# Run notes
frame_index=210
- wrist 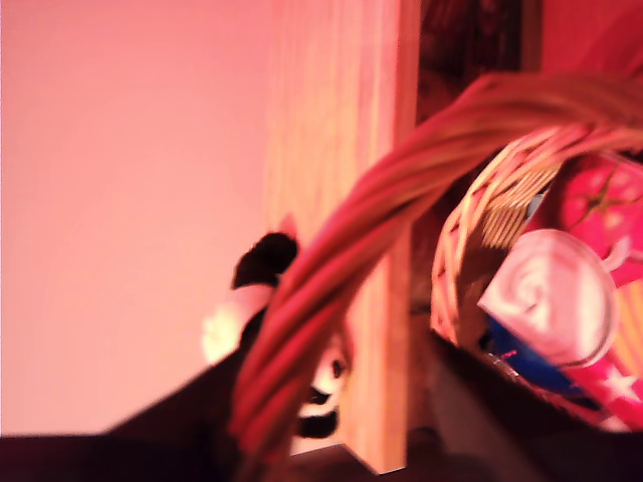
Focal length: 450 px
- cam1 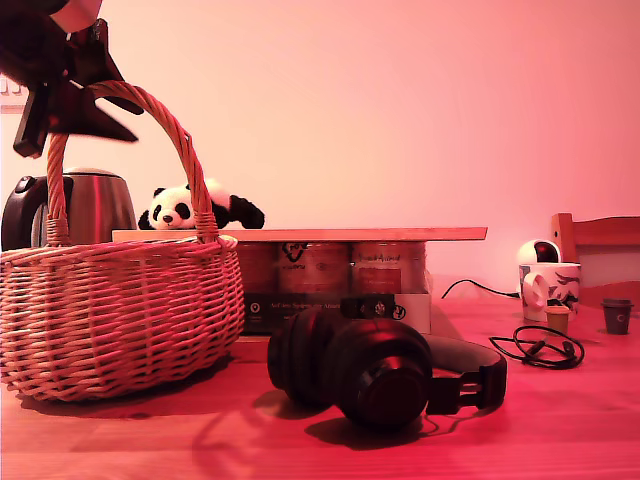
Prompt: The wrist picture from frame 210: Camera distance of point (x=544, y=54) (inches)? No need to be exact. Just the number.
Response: 13

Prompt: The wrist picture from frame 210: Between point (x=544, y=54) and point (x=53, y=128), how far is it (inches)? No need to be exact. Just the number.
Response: 20

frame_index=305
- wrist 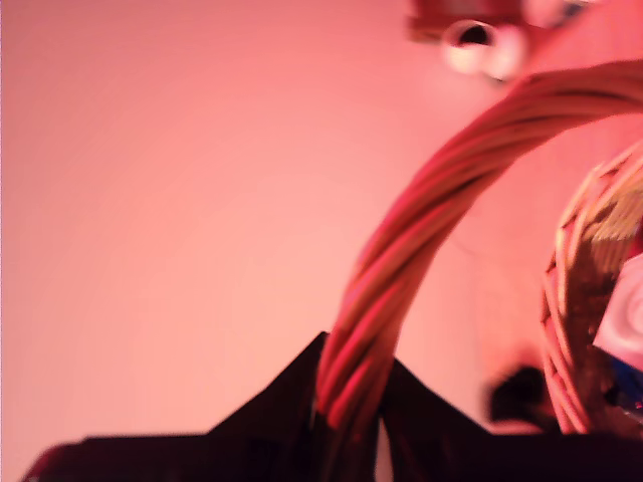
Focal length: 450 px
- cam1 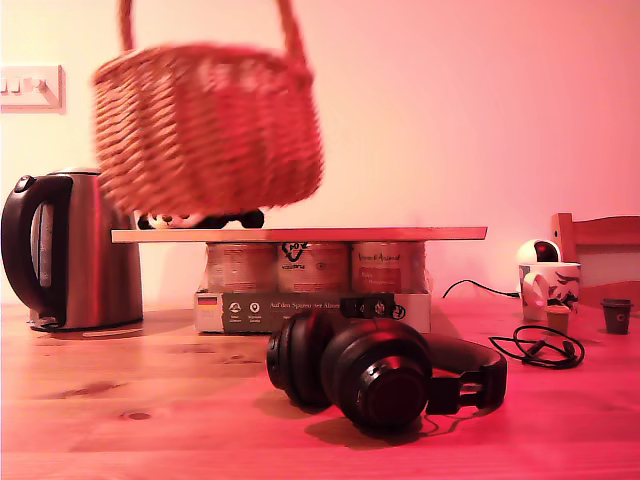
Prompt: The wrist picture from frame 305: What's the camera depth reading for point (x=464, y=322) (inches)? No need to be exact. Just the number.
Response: 25

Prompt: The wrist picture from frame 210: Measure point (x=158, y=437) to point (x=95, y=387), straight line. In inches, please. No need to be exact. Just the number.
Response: 19

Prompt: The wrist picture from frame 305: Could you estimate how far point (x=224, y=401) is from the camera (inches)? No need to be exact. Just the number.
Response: 22

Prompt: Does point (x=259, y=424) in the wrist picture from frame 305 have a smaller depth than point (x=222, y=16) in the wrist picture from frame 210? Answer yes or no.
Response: Yes.

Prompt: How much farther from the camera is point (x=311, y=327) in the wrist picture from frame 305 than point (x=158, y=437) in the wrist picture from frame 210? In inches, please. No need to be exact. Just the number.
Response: 20

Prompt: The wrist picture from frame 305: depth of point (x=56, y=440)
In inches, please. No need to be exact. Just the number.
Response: 22

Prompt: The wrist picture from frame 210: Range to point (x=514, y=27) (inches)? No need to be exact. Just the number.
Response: 14

